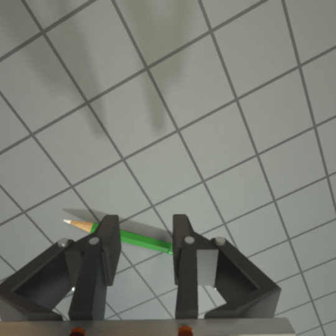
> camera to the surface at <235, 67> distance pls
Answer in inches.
5.6 in
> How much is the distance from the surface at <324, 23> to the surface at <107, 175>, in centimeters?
18.0 cm
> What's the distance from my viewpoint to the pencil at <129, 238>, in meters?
0.173 m
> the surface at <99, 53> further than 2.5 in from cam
yep
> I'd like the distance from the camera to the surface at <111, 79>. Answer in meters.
0.139 m
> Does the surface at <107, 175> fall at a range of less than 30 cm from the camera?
yep
